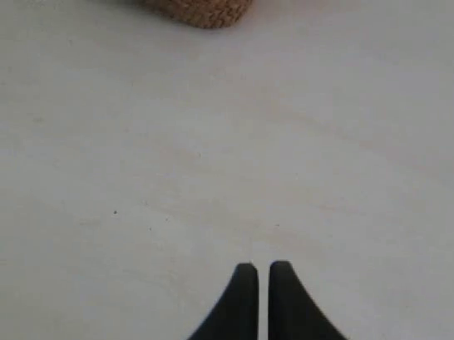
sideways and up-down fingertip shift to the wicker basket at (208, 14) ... Left by 3.8 cm, then up by 8.0 cm
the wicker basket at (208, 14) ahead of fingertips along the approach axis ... 22.3 cm
